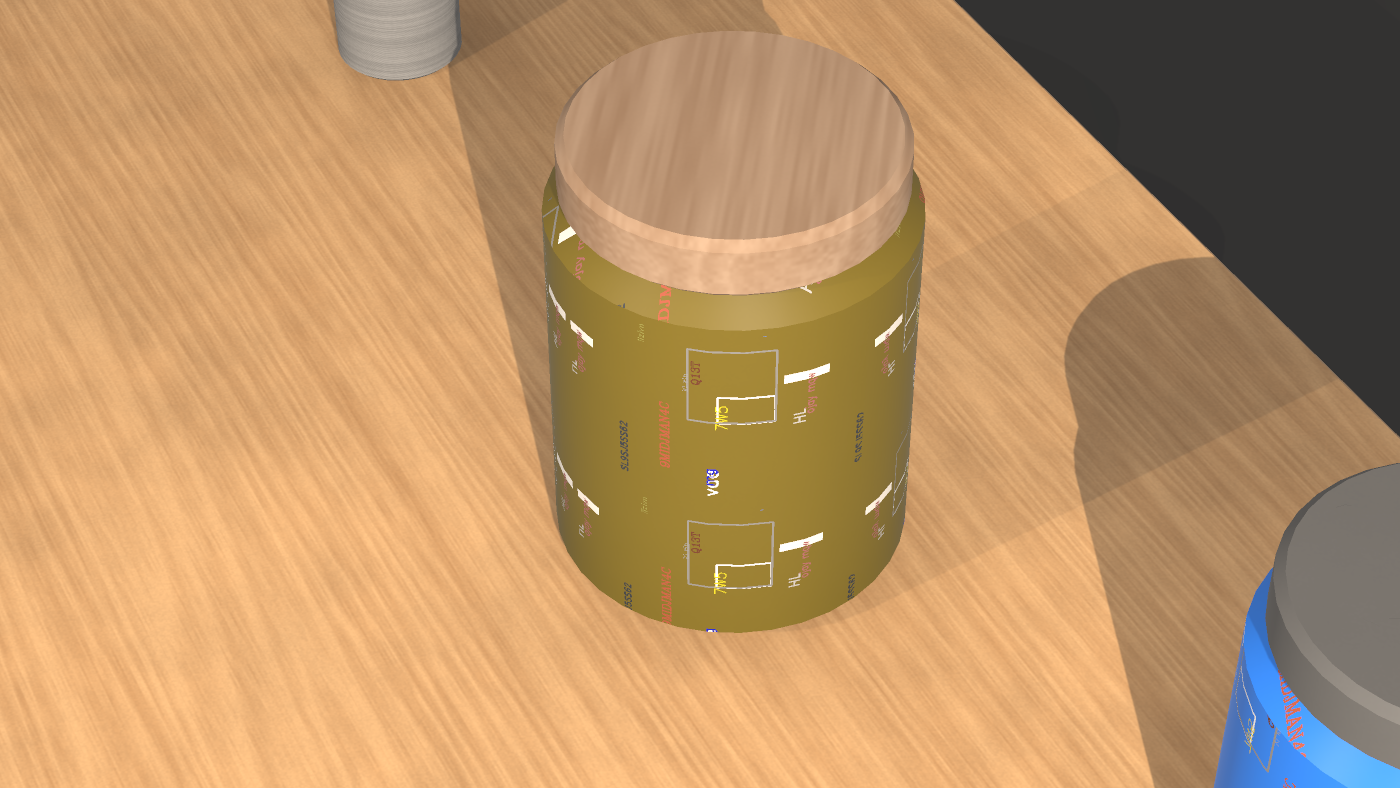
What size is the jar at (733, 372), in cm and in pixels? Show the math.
Actual size ≈ 13.6 cm
Edge pixels: (733, 31), (733, 632)
Size in the image = 632 - 31 = 601 px
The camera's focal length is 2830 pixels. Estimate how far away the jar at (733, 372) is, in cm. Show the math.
Depth = focal length · actual size / size in the image = 2830 · 13.6 / 601 = 64.0 cm
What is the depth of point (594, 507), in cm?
64.1
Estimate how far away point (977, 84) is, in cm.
81.3
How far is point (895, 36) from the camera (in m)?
0.831
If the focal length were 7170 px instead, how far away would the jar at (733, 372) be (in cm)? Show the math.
Depth = focal length · actual size / size in the image = 7170 · 13.6 / 601 = 162.2 cm
